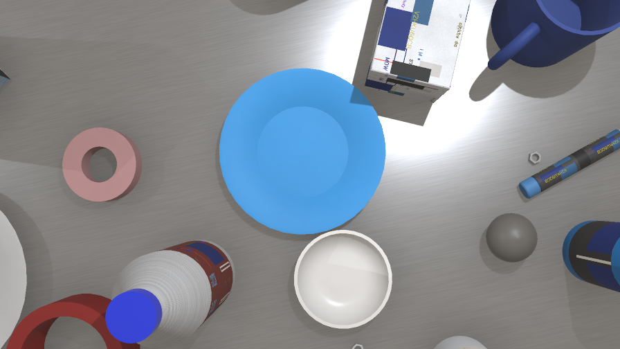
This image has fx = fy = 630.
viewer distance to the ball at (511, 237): 0.53 meters.
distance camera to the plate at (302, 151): 0.57 meters.
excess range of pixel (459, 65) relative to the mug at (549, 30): 0.10 meters.
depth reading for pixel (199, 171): 0.58 meters.
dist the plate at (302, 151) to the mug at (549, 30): 0.23 meters.
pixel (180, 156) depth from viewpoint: 0.58 meters.
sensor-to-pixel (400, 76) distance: 0.50 meters.
